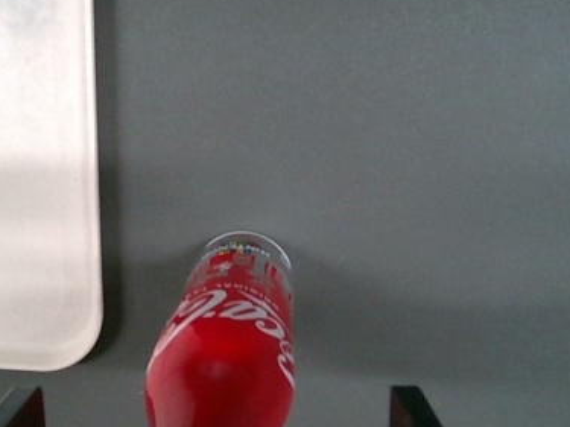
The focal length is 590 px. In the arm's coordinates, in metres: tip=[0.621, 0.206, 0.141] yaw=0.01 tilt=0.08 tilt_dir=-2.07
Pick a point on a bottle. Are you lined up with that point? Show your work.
Bottle: at (227, 380)
Spot straight below the gripper: (220, 345)
Error right in the image ≈ 0.003 m
Error up in the image ≈ -0.005 m
Image right, in the arm's axes = (cos(yaw), sin(yaw)) = (cos(0.01), sin(0.01)) = (1.000, 0.010)
Image up, in the arm's axes = (-sin(yaw), cos(yaw)) = (-0.010, 1.000)
Move = error right × image right + error up × image up = 0.003 × (1.000, 0.010) + (-0.005) × (-0.010, 1.000) = (0.003, -0.005) m
New position = tip + move = (0.621, 0.206) + (0.003, -0.005) = (0.624, 0.201) m
Length of the move = √(0.003² + (-0.005)²) = 0.006 m
Lined up (within 0.02 m)? 0.006 < 0.02, so yes
